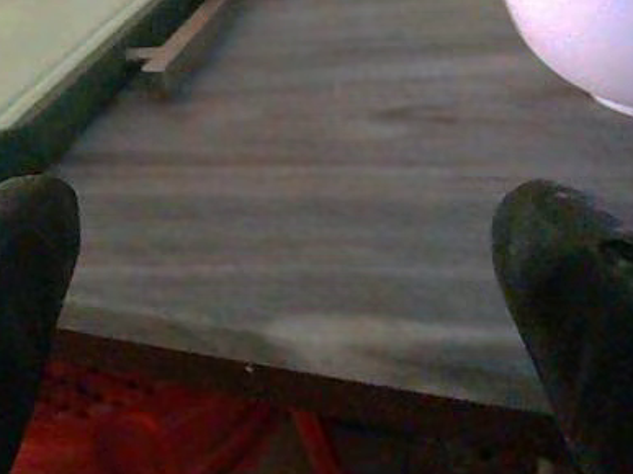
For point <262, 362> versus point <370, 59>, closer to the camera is point <262, 362>.
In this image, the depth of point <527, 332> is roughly 9.6 cm.
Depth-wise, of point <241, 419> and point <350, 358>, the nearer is point <350, 358>.
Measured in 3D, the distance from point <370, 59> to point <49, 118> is 13.8 cm.
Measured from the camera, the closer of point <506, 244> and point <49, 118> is point <506, 244>.
